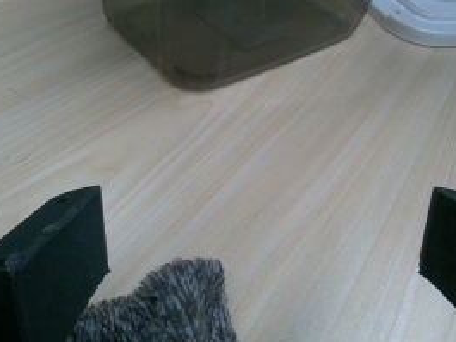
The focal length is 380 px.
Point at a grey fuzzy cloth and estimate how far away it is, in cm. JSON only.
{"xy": [154, 337], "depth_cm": 12.2}
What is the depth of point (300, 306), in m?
0.166
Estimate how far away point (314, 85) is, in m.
0.275
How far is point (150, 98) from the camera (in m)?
0.243
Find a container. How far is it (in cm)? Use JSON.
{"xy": [215, 26], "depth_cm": 21.6}
